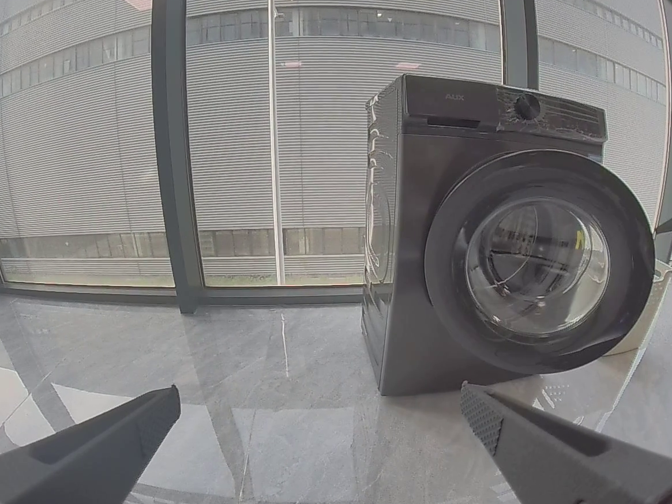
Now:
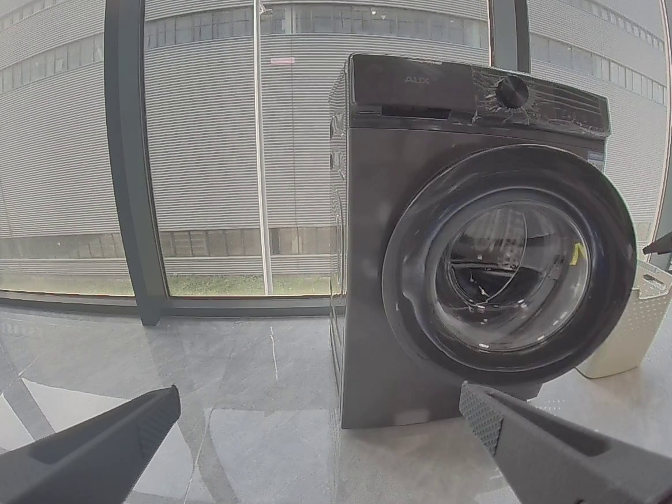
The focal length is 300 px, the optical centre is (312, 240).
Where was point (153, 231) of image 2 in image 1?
[193, 223]
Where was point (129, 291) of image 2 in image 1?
[167, 281]
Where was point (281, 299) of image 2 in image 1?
[312, 288]
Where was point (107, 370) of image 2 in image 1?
[152, 354]
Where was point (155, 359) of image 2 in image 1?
[197, 343]
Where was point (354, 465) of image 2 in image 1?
[395, 426]
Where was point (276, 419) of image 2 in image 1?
[321, 390]
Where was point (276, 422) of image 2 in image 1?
[321, 393]
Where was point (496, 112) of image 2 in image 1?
[514, 123]
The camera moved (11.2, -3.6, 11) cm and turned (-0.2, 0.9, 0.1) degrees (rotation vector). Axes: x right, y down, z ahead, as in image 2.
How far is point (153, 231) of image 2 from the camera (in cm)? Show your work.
In image 1: (193, 223)
Lens distortion: too large to triangulate
Estimated depth ≈ 115.9 cm
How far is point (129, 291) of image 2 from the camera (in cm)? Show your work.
In image 1: (167, 281)
Lens distortion: too large to triangulate
Estimated depth ≈ 126.1 cm
